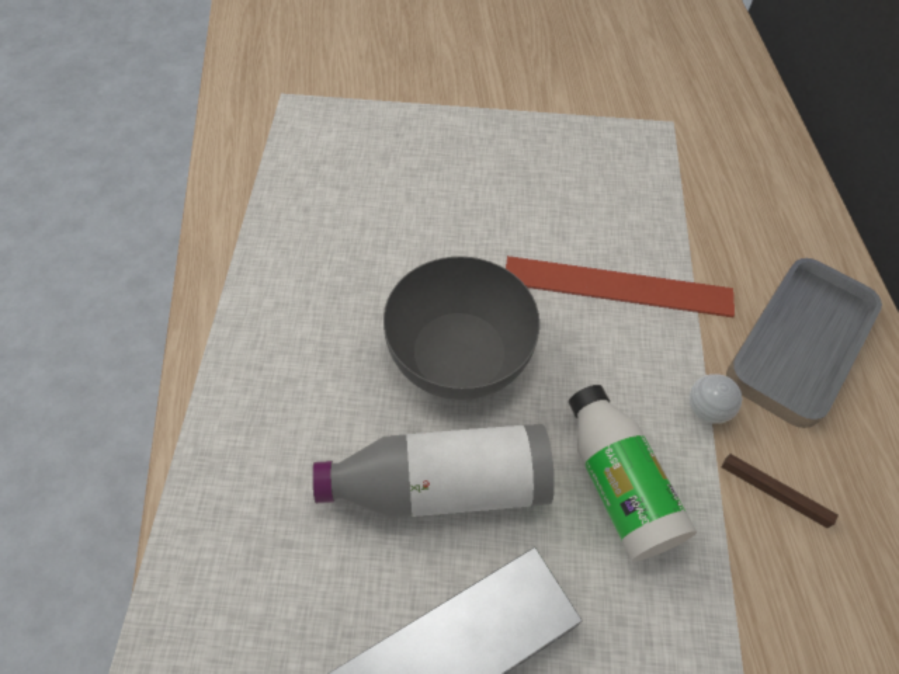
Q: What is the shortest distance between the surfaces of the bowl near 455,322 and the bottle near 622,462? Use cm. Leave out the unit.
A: 4.2
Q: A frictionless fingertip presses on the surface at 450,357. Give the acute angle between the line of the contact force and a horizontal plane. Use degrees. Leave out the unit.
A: 90
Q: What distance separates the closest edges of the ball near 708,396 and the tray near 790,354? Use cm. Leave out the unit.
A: 1.3
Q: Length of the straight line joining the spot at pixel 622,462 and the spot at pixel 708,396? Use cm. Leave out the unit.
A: 10.0
